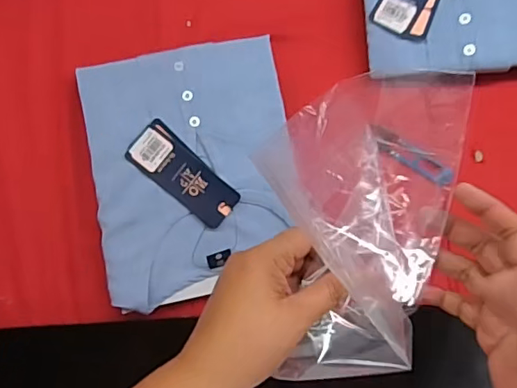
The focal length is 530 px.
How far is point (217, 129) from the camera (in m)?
0.528
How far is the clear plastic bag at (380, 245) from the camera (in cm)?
39.2
